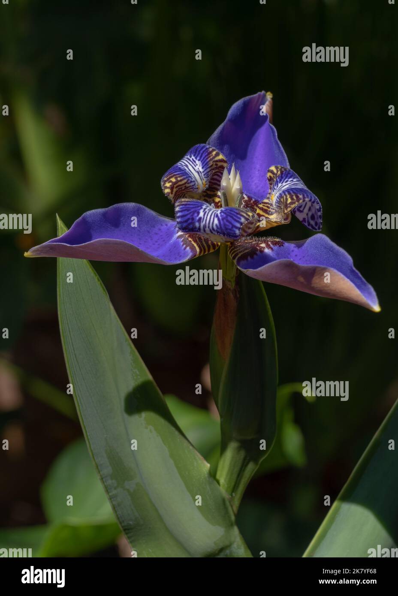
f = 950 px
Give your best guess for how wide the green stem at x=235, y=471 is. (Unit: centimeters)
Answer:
1.0 cm
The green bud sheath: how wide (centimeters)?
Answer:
1.7 cm
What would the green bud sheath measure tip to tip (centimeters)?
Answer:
6.7 cm
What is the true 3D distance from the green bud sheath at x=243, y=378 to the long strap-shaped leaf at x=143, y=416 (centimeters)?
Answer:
2.9 cm
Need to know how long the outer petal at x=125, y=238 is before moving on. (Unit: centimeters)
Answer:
5.0 cm
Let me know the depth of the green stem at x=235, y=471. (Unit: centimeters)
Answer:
25.7 cm
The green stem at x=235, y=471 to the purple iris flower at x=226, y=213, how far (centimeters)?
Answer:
7.0 cm
